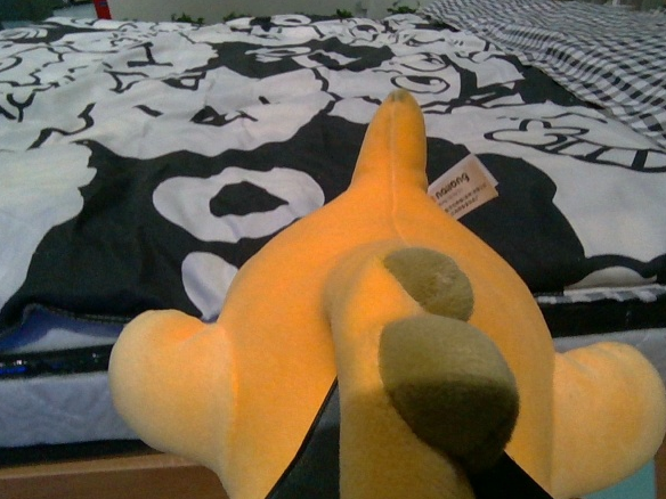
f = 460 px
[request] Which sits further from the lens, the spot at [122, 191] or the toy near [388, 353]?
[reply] The spot at [122, 191], I'd say.
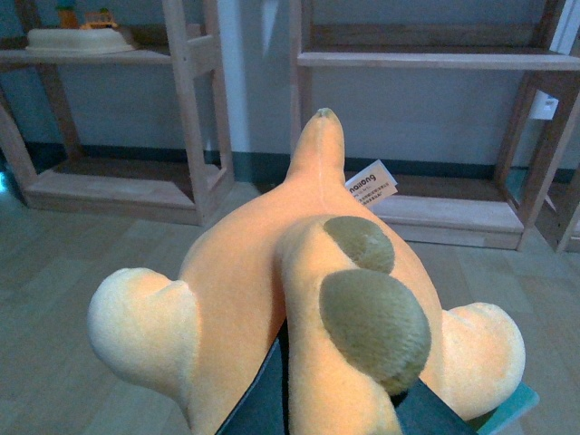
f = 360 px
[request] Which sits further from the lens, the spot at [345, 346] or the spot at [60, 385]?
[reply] The spot at [60, 385], I'd say.
